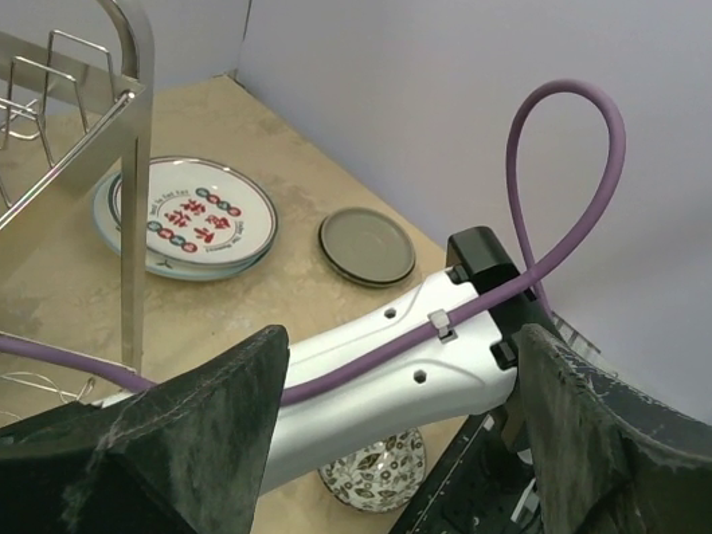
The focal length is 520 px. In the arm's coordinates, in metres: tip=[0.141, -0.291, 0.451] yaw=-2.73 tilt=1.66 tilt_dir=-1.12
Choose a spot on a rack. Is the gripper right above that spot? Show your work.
Rack: at (110, 99)
Spot straight below the gripper: below the image
Error right in the image ≈ -0.146 m
Error up in the image ≈ 0.167 m
Image right, in the arm's axes = (cos(yaw), sin(yaw)) = (cos(-2.73), sin(-2.73)) = (-0.916, -0.400)
Image up, in the arm's axes = (-sin(yaw), cos(yaw)) = (0.400, -0.916)
Move = error right × image right + error up × image up = -0.146 × (-0.916, -0.400) + 0.167 × (0.400, -0.916) = (0.201, -0.095) m
Goal = tip + move = (0.141, -0.291) + (0.201, -0.095) = (0.342, -0.386) m
Length of the move = √(0.201² + (-0.095)²) = 0.222 m
Lined up (within 0.02 m)? 0.222 ≥ 0.02, so no
